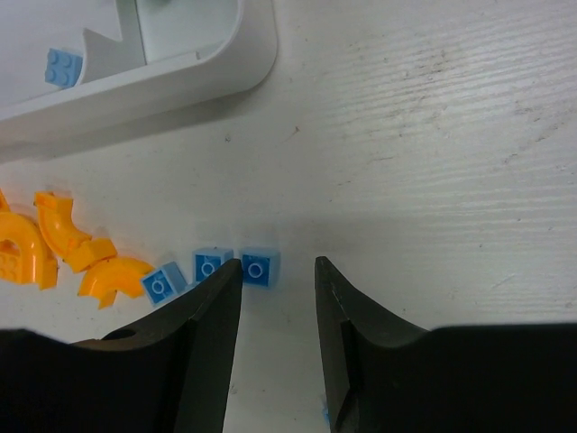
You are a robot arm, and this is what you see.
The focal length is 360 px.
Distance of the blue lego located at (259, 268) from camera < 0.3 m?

Yes.

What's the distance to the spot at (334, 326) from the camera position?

About 0.084 m.

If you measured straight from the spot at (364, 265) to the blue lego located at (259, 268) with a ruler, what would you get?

About 0.047 m.

